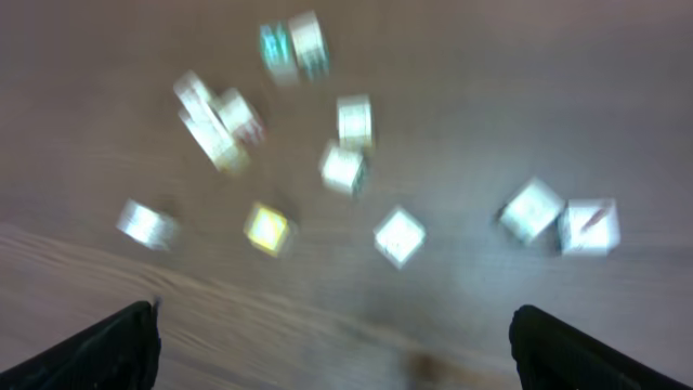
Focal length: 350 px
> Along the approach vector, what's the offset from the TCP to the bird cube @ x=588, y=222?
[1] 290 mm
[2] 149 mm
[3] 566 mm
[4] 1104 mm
2
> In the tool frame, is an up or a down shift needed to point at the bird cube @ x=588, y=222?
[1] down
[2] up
1
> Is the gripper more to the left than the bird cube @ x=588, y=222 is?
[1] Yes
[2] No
1
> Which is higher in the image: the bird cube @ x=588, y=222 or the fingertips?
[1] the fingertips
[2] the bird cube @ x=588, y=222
2
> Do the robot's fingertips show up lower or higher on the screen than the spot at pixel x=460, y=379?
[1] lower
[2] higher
2
